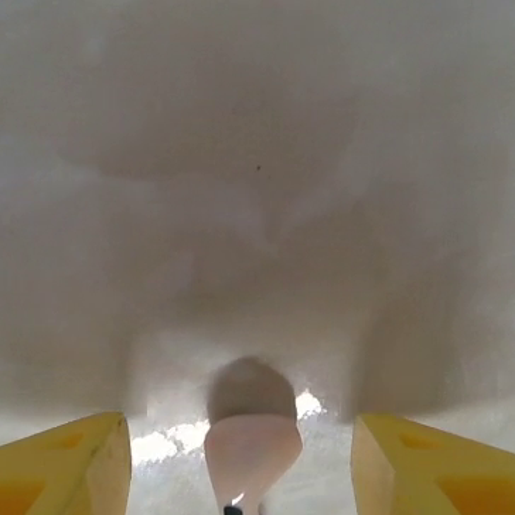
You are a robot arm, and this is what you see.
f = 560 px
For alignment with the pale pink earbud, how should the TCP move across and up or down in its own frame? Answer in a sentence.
Move 0.1 centimetres to the right and 0.2 centimetres down.

